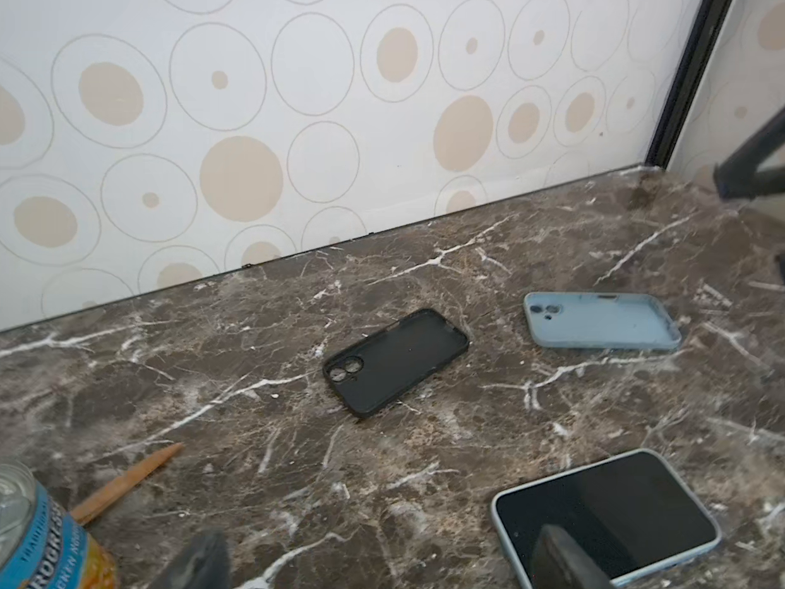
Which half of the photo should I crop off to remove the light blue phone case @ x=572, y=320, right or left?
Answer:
right
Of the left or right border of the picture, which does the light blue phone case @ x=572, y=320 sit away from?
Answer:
left
